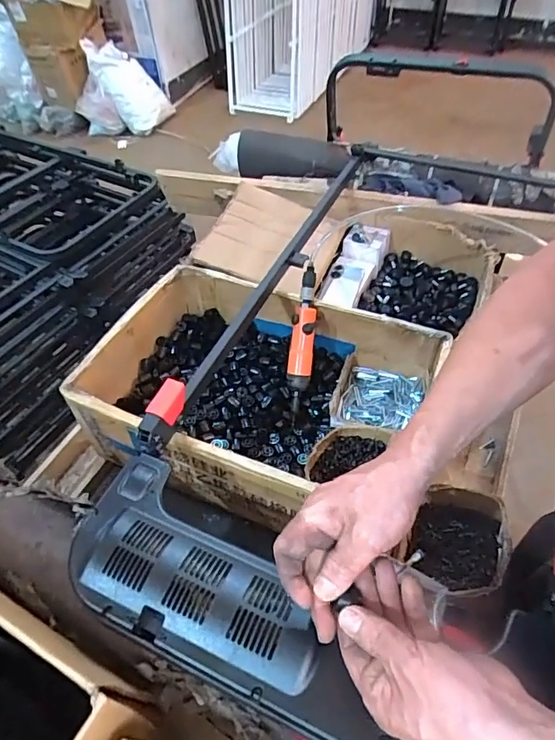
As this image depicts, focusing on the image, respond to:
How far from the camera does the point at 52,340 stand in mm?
1523

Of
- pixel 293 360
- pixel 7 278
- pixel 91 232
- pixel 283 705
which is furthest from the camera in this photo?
pixel 7 278

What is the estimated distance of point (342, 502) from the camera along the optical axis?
39.1cm

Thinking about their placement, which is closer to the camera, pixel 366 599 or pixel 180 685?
pixel 366 599

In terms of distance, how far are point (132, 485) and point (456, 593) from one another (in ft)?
1.410

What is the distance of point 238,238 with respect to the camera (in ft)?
3.454

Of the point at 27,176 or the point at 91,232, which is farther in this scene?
the point at 27,176

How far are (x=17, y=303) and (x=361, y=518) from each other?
1.331 metres

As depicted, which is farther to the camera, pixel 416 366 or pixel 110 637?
pixel 416 366

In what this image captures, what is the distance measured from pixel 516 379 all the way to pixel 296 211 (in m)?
0.795

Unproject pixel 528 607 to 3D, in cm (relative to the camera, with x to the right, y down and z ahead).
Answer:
(31.2, 29.6, 60.6)

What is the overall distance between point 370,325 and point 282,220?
0.412m

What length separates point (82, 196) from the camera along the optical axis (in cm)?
201.2

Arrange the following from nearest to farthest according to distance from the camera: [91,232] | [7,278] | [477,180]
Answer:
[477,180], [91,232], [7,278]

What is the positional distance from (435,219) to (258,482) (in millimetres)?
691

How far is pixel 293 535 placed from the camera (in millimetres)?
406

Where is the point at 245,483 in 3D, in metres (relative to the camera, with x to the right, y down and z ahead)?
(-0.043, 0.152, 0.655)

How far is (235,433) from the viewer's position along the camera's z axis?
840 mm

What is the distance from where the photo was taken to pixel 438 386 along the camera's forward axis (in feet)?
1.416

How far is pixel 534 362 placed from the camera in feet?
1.422

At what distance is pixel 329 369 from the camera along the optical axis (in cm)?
88.3

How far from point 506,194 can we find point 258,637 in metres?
0.971

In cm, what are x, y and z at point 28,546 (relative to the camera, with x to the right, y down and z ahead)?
(-28.4, 20.2, 55.5)
